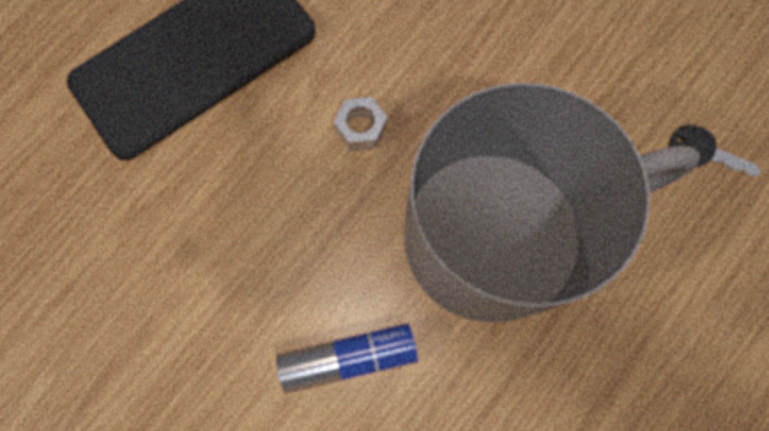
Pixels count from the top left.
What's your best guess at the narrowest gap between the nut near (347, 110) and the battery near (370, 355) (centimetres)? 10.2 centimetres.
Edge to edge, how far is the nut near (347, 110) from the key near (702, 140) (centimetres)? 15.8 centimetres.
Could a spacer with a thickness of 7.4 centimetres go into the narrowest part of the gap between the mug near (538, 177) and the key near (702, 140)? No.
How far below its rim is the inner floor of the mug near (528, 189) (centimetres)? 7.2 centimetres.
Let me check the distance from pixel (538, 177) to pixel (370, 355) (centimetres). 13.5 centimetres.
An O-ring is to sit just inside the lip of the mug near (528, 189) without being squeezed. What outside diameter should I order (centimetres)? 9.6 centimetres.
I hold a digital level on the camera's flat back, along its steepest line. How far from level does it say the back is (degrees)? 17 degrees.
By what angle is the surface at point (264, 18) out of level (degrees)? 0 degrees.
